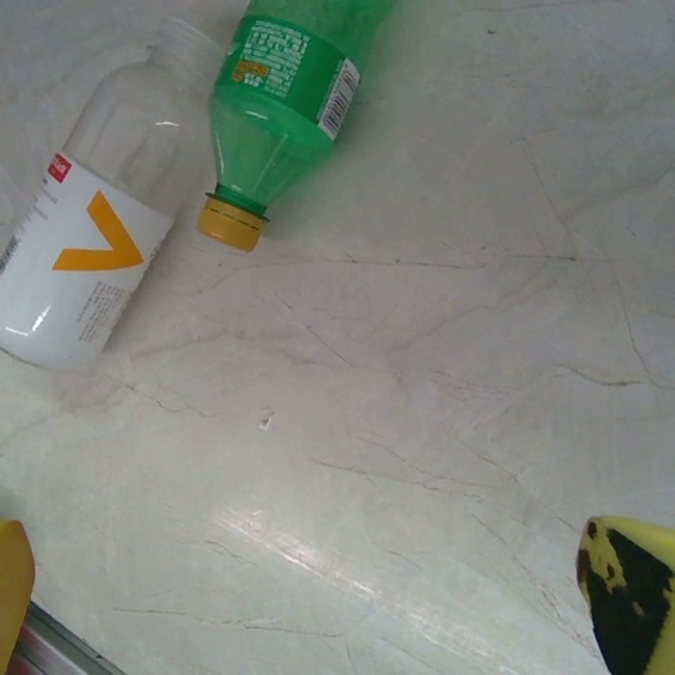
1. For an observer opposite the camera and looking at it, does the white label @ column 83, row 239 appear to the left of the green bottle @ column 281, row 85?
no
2. Horizontally speaking, is the white label @ column 83, row 239 between the green bottle @ column 281, row 85 and the left edge of the image?
yes
